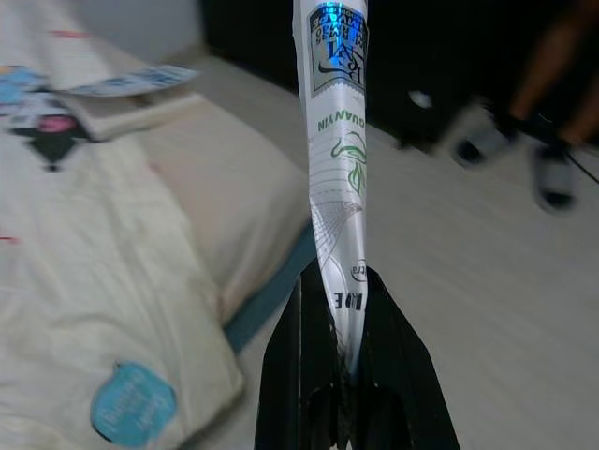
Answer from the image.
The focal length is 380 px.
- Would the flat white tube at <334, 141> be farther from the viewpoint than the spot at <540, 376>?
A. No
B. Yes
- A
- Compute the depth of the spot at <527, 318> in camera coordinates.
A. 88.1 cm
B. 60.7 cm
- A
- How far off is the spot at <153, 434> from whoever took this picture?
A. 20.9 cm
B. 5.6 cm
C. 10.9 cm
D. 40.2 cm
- D
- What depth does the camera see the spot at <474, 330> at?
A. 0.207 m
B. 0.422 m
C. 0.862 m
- C
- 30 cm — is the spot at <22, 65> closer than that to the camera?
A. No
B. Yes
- A
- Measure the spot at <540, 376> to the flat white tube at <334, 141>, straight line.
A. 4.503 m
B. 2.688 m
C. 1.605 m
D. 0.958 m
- D
